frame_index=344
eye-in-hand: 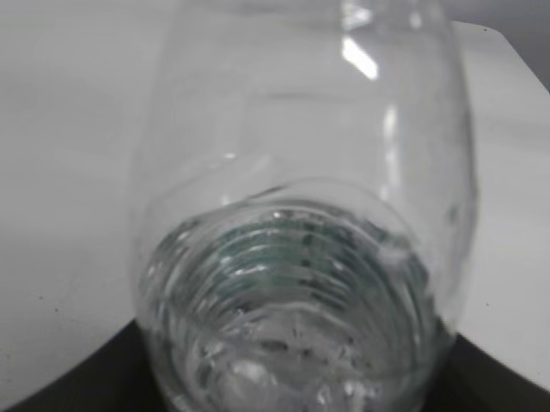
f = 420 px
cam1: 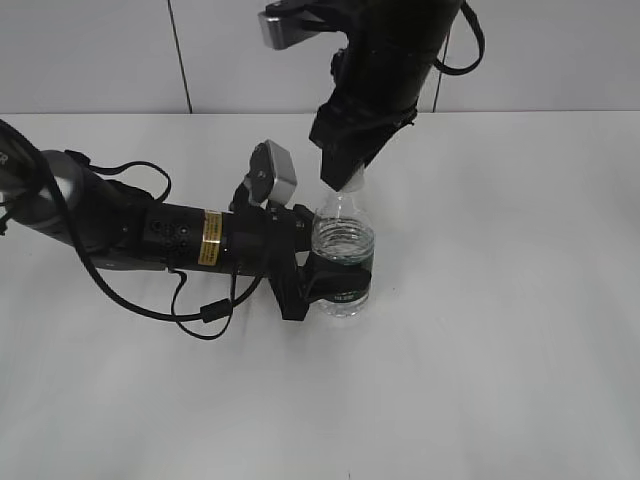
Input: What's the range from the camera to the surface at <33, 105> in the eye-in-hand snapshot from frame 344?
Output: 23.9 cm
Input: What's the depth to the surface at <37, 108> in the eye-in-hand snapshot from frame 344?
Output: 23.7 cm
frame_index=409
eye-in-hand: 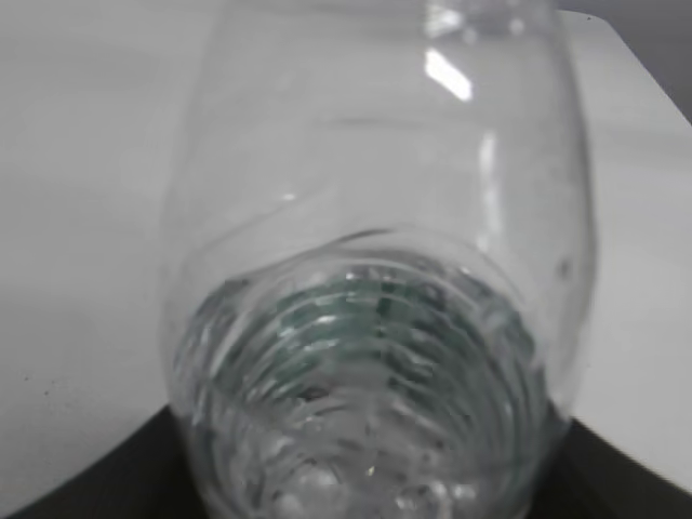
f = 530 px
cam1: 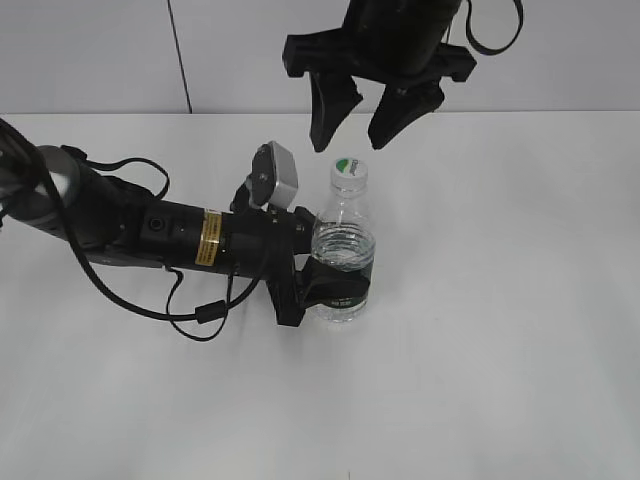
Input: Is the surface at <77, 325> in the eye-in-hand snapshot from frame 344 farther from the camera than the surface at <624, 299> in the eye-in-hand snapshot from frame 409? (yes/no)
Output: no
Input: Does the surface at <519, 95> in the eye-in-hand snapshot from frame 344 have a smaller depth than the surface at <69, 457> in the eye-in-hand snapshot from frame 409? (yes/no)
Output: no
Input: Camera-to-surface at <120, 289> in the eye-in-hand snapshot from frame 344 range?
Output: 16.1 cm
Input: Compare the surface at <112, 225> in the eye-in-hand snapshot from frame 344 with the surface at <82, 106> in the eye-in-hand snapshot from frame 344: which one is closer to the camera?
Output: the surface at <112, 225> in the eye-in-hand snapshot from frame 344
